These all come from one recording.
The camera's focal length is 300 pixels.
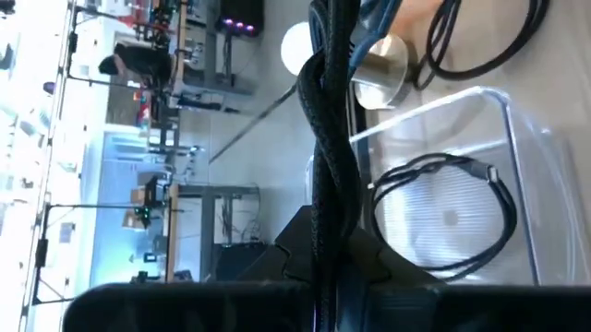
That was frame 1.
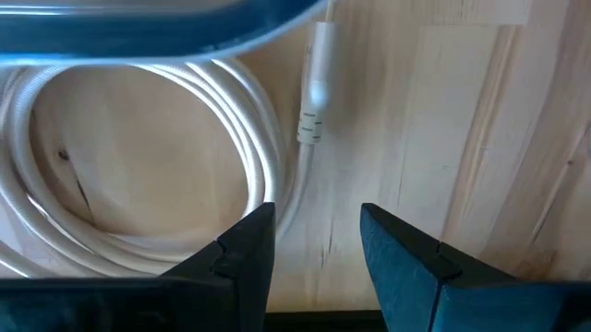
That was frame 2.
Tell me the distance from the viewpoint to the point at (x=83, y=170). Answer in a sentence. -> I'd estimate 0.5 ft.
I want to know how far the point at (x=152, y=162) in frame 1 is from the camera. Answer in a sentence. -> It's about 12.8 ft away.
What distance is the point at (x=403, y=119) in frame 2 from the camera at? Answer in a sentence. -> I'd say 0.4 ft.
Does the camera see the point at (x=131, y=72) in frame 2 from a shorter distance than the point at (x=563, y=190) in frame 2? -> Yes.
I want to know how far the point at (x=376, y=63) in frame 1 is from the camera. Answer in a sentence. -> I'd estimate 1.2 ft.
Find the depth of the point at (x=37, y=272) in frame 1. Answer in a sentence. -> I'd estimate 10.4 ft.
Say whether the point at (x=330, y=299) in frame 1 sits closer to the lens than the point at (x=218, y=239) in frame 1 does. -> Yes.
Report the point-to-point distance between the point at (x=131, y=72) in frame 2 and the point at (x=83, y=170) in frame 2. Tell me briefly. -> Roughly 0.2 ft in a straight line.
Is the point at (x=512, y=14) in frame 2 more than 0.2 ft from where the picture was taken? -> Yes.
